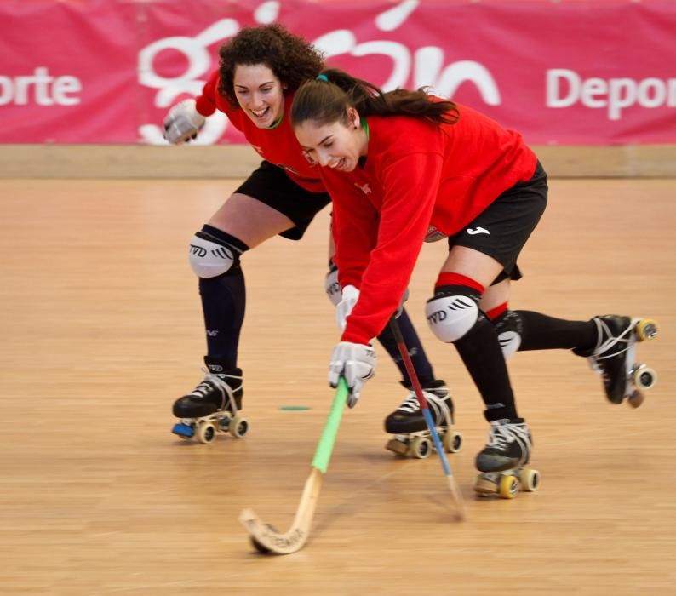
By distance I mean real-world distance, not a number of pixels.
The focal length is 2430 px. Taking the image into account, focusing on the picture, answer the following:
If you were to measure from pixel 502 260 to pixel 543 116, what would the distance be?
12484 millimetres

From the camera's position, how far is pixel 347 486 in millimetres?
6391

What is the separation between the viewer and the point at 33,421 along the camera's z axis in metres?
7.53

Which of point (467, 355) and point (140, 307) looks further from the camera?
point (140, 307)

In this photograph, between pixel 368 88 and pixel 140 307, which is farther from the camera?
pixel 140 307

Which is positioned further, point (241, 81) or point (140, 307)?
point (140, 307)

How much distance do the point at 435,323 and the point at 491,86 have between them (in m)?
12.7

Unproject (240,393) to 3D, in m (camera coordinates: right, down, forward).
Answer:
(-0.30, 0.29, 7.41)

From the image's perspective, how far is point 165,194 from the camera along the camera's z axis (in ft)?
57.0

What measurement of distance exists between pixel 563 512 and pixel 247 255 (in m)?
7.65

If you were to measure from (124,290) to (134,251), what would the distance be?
188 centimetres

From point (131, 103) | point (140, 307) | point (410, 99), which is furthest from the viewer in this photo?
point (131, 103)

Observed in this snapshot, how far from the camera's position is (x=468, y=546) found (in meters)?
5.46

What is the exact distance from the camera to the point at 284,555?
532cm

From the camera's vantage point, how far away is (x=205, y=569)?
520cm

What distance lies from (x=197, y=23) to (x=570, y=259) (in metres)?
6.57

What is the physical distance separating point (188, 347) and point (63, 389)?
121 cm

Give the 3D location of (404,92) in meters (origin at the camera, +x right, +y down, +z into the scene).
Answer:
(0.17, -0.51, 6.07)

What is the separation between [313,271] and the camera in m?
12.6

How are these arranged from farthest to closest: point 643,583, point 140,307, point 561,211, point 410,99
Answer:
point 561,211, point 140,307, point 410,99, point 643,583

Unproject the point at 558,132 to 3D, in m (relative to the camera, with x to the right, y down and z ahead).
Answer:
(1.70, -1.27, 18.66)

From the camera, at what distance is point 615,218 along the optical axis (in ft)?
50.3

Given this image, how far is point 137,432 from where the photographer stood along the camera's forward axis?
735cm
